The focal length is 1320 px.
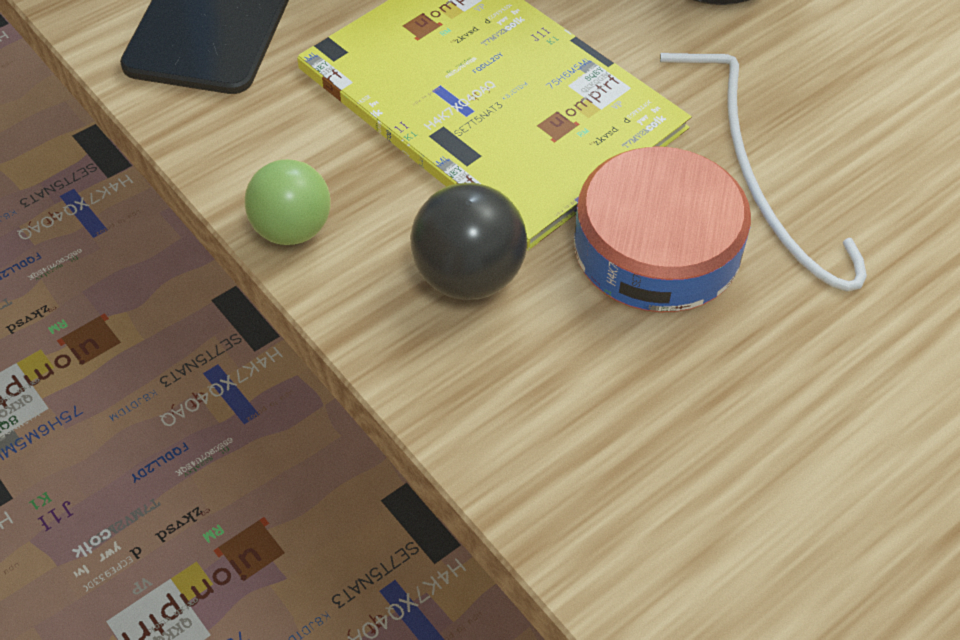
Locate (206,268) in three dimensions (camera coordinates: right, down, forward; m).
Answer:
(-0.330, -0.062, 1.590)

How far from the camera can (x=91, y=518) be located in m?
1.394

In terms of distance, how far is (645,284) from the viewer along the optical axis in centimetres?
62.8

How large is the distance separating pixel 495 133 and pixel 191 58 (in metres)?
0.180

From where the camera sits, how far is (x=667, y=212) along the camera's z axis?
0.640m

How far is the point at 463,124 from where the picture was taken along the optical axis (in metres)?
0.710

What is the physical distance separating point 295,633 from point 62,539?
27.2cm

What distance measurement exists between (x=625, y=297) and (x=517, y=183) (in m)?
0.090

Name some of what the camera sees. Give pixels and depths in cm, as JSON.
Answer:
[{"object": "book", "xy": [492, 98], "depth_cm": 72.1}]

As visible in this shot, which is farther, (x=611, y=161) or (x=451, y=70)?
(x=451, y=70)

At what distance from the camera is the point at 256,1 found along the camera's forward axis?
2.519 ft

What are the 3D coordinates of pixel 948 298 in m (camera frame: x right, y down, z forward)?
(0.233, -0.011, 0.655)

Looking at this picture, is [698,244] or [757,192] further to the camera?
[757,192]

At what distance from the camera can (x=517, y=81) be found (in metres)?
0.729

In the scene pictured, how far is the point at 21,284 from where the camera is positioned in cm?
157.4

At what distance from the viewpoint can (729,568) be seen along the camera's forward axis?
569mm

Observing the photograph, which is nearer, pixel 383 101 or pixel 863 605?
pixel 863 605

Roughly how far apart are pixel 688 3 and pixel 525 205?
0.194 metres
